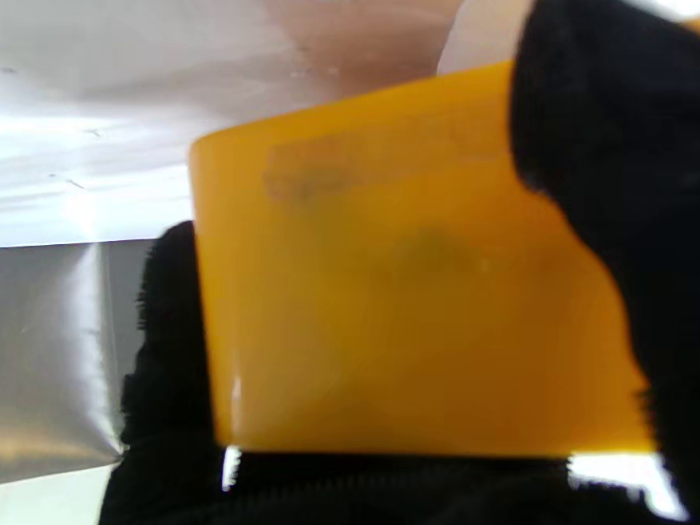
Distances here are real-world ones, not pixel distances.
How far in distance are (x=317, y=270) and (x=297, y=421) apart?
3.0cm

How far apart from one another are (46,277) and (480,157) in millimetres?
393

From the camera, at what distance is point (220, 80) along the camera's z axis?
12.6 cm

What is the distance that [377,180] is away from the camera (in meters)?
0.08

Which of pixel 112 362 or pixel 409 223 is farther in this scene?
pixel 112 362

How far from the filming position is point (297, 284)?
8.7 cm

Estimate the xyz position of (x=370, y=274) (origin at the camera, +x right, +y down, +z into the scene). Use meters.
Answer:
(0.004, 0.002, 0.083)

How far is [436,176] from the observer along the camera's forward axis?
0.263 ft

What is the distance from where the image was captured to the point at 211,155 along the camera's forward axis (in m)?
0.09

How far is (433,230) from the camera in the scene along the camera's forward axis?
8.0cm

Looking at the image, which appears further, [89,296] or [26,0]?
[89,296]

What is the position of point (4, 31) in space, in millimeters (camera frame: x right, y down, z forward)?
(-73, -49, 93)

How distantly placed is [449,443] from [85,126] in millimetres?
147

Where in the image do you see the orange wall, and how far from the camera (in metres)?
[407,302], 0.081 metres

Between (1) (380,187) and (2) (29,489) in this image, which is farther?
(2) (29,489)

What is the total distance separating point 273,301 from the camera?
8.8cm

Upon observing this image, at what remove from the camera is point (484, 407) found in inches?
3.05

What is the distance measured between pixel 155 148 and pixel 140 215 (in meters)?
0.14
